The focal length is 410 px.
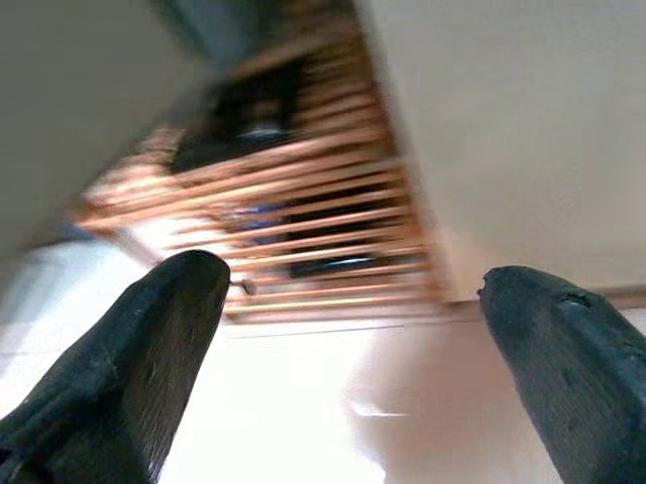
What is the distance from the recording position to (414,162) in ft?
1.561

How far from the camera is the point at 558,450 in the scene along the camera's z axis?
7.3 centimetres

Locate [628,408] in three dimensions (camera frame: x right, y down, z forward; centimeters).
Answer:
(4.3, 2.4, 5.7)

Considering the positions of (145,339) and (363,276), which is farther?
(363,276)

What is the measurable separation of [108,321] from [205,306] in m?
0.024

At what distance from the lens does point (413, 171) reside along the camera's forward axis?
0.489 m

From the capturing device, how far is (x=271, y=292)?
38.05 inches

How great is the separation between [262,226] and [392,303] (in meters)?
0.308

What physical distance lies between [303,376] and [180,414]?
792 mm

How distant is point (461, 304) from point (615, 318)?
777 millimetres

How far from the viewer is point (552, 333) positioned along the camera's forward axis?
72 mm

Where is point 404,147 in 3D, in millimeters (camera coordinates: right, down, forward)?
(91, -101, 459)

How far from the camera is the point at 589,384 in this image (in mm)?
64

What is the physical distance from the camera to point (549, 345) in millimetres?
74

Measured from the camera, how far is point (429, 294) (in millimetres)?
829

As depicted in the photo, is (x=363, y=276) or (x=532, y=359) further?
(x=363, y=276)

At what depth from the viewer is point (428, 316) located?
0.812 m

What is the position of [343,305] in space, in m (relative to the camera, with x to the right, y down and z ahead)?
(0.044, 0.146, 0.883)

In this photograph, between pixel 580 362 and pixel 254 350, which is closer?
pixel 580 362

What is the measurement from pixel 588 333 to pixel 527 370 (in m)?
0.021

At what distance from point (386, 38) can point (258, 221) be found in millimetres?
490
